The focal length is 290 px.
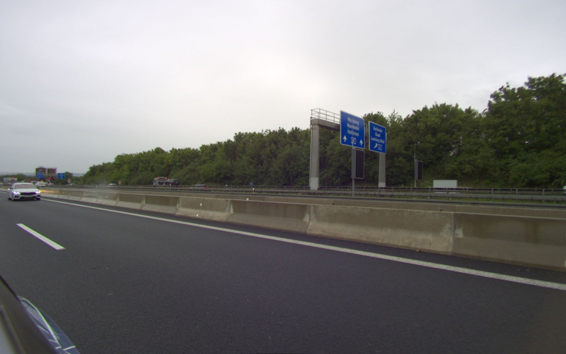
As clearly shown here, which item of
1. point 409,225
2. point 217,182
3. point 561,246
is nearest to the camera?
point 561,246

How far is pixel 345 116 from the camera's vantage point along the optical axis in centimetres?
3153

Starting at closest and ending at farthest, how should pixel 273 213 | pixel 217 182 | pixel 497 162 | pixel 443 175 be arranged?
pixel 273 213, pixel 497 162, pixel 443 175, pixel 217 182

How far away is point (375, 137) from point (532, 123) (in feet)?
56.0

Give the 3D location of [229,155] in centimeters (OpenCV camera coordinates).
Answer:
(-1206, -496, 7271)

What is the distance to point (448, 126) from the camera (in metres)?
41.2

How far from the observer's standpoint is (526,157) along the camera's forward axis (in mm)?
33663

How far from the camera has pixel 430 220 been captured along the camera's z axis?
6.13m

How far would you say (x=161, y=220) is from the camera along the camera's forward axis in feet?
37.7

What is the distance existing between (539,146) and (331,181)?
26578mm

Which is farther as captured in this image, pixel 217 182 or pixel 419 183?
pixel 217 182

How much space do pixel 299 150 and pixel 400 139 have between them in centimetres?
1786

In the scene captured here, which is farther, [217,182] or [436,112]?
[217,182]

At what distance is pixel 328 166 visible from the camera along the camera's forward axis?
53.9 m

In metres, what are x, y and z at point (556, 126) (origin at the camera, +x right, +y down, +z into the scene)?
(31.25, -5.42, 33.10)

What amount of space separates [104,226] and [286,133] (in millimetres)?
59754

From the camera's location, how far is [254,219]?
31.2ft

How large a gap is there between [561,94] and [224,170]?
5765 cm

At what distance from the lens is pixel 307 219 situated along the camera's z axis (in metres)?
8.15

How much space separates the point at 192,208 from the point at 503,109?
137 feet

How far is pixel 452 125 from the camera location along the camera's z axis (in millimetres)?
40550

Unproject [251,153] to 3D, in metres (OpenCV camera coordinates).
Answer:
(-6.00, -4.70, 63.67)

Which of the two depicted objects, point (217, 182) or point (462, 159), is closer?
point (462, 159)
